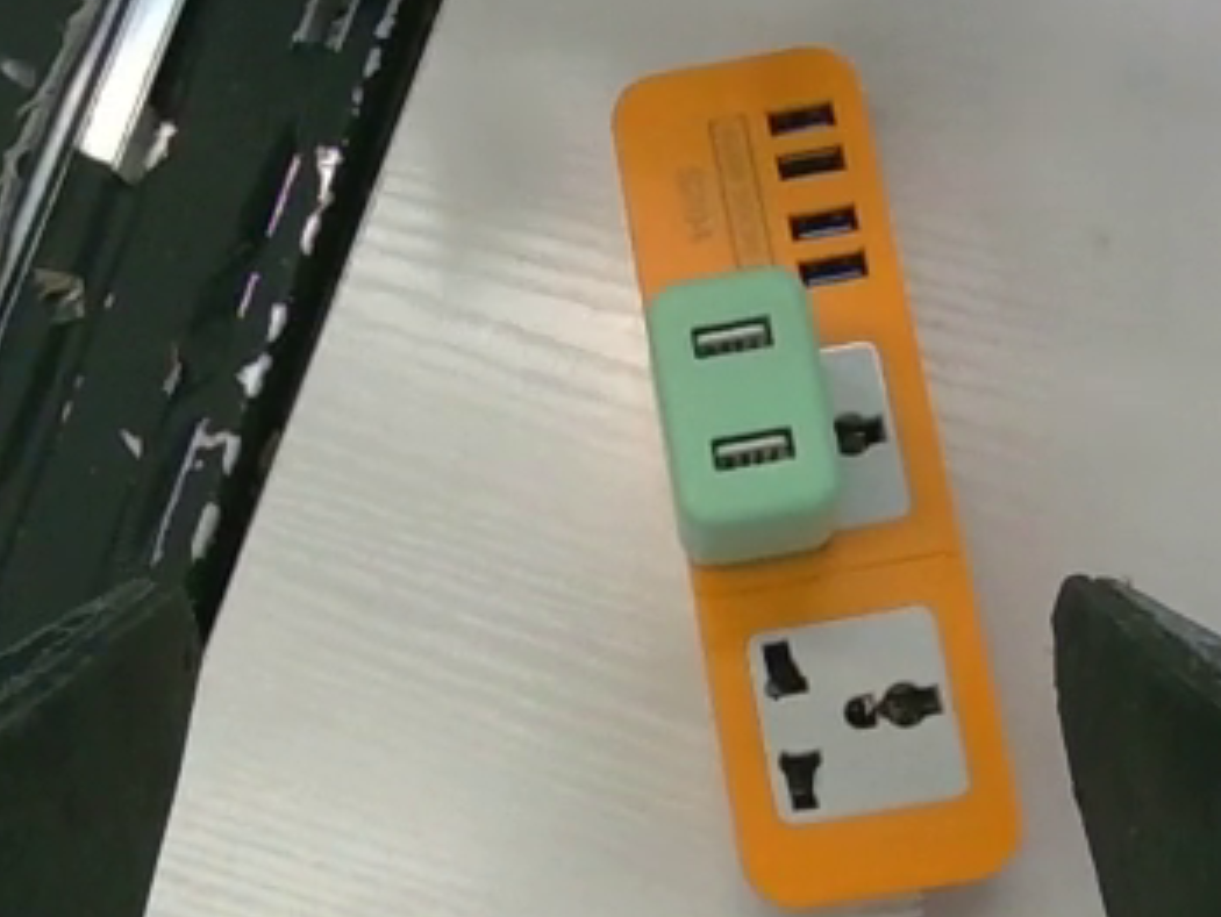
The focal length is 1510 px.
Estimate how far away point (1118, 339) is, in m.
0.306
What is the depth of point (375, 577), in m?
0.305
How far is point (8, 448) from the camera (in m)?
0.316
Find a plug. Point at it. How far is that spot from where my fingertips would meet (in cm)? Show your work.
Where the fingertips would meet: at (614, 607), depth ≈ 15.0 cm
Plug: at (734, 364), depth ≈ 23.1 cm
Ahead = object depth - fingertip depth = 23.1 - 15.0 = 8.1 cm
Right of the fingertips ≈ 1.7 cm
Down from the fingertips ≈ -2.8 cm
Straight-line distance = sqrt(ahead^2 + right^2 + down^2) = sqrt(8.1^2 + 1.7^2 + (-2.8)^2) = 8.7 cm
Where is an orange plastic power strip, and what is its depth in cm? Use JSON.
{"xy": [859, 765], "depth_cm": 26.0}
